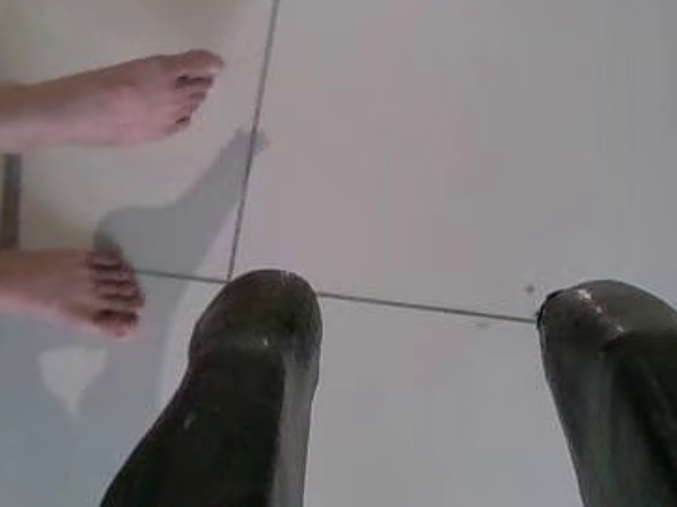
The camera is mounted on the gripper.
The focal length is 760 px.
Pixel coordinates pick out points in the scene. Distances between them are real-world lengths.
So how far is the spot at (211, 138) from the spot at (84, 399)?
31.0 centimeters
Give me the depth of the spot at (79, 315).
77.8 centimeters
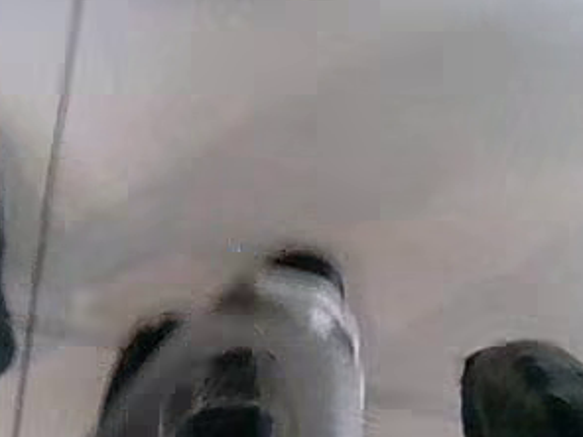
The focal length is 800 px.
So how far is the spot at (14, 422) from the spot at (58, 329)?
9.4 centimeters
Give me the depth of the spot at (14, 422).
65.7 centimeters
